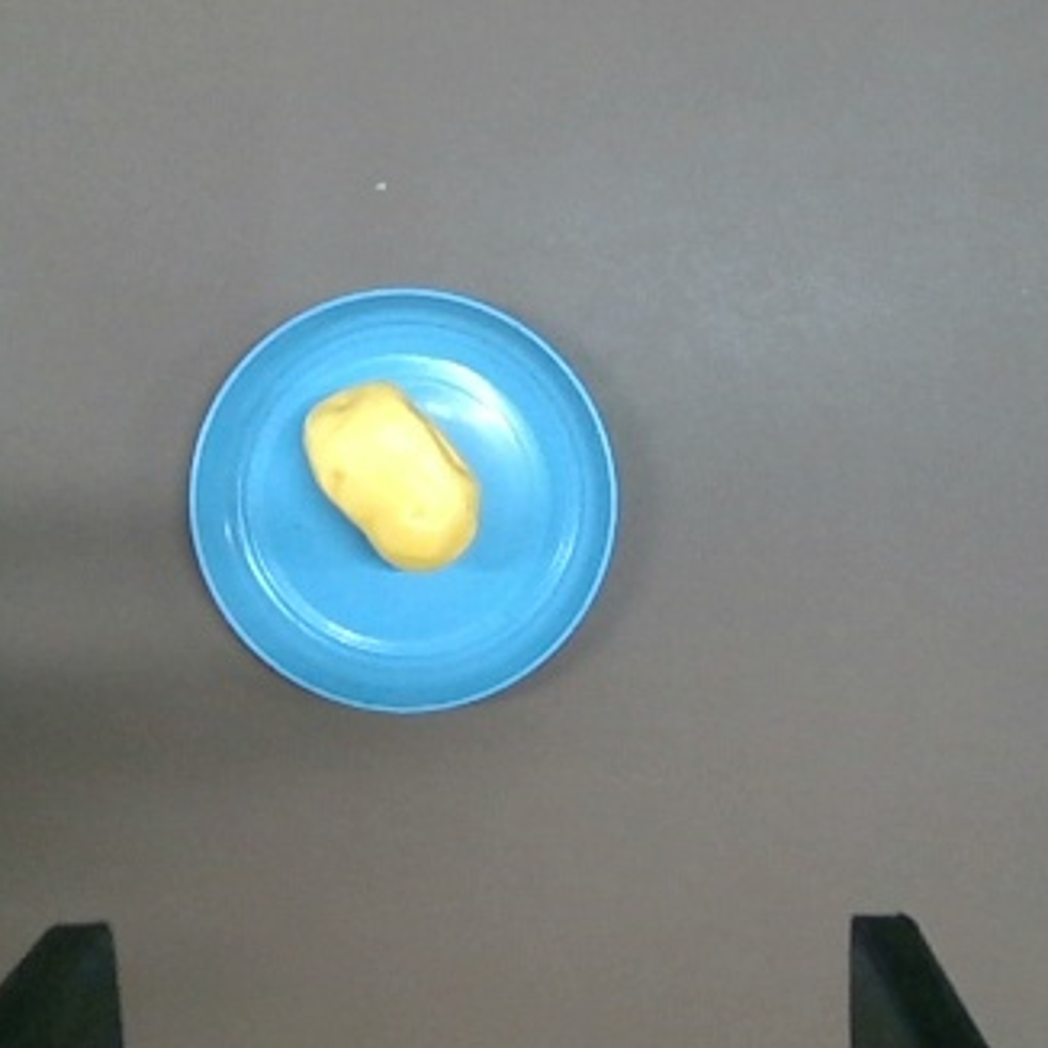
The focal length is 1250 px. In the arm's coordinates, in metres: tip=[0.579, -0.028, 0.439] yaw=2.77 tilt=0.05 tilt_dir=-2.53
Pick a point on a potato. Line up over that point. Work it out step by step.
Potato: pixel (384, 464)
Where the gripper would land: (510, 548)
Gap right in the picture ~ -0.054 m
Gap up in the picture ~ 0.043 m
Picture right, in the arm's axes = (cos(yaw), sin(yaw)) = (cos(2.77), sin(2.77)) = (-0.932, 0.363)
Picture up, in the arm's axes = (-sin(yaw), cos(yaw)) = (-0.363, -0.932)
Move = gap right * picture right + gap up * picture up = -0.054 * (-0.932, 0.363) + 0.043 * (-0.363, -0.932) = (0.035, -0.060) m
Target = tip + move = (0.579, -0.028) + (0.035, -0.060) = (0.614, -0.088) m
Length of the move = sqrt(0.035**2 + (-0.060)**2) = 0.069 m
Already lined up (within 0.02 m)? 0.069 >= 0.02, so no
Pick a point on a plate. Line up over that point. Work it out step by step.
Plate: pixel (371, 634)
Where the gripper would land: (510, 548)
Gap right in the picture ~ -0.067 m
Gap up in the picture ~ -0.040 m
Picture right, in the arm's axes = (cos(yaw), sin(yaw)) = (cos(2.77), sin(2.77)) = (-0.932, 0.363)
Picture up, in the arm's axes = (-sin(yaw), cos(yaw)) = (-0.363, -0.932)
Move = gap right * picture right + gap up * picture up = -0.067 * (-0.932, 0.363) + (-0.040) * (-0.363, -0.932) = (0.077, 0.013) m
Target = tip + move = (0.579, -0.028) + (0.077, 0.013) = (0.656, -0.015) m
Length of the move = sqrt(0.077**2 + 0.013**2) = 0.078 m
Already lined up (within 0.02 m)? 0.078 >= 0.02, so no
